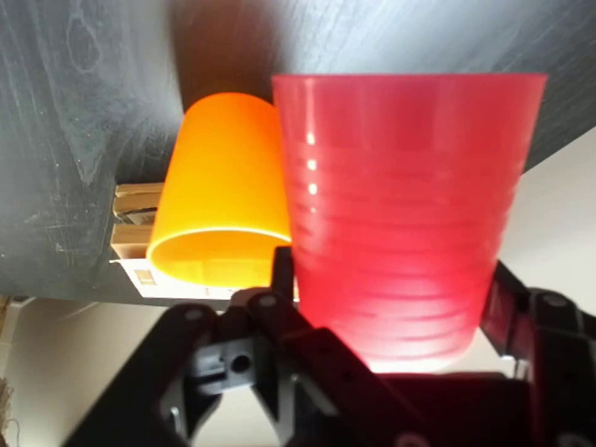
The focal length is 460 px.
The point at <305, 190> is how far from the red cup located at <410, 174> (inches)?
1.2 in
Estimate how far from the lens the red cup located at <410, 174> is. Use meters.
0.110 m
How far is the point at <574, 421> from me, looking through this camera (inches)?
2.9 in
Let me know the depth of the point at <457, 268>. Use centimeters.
12.5 cm
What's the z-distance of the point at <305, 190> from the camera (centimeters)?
12.8 cm
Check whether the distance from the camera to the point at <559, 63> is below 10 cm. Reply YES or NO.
NO
